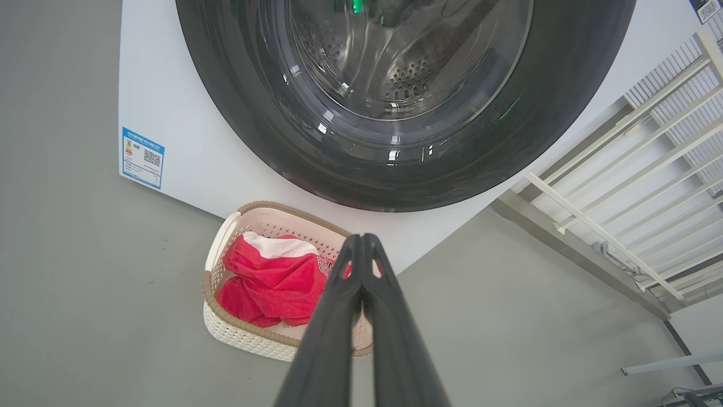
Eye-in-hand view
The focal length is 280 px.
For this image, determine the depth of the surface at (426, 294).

approx. 33.7 inches

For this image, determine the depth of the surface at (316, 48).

approx. 14.9 inches

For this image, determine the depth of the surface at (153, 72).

approx. 14.8 inches

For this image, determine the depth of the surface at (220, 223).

approx. 22.0 inches

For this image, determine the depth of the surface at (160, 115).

approx. 16.6 inches

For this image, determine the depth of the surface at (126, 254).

approx. 16.8 inches

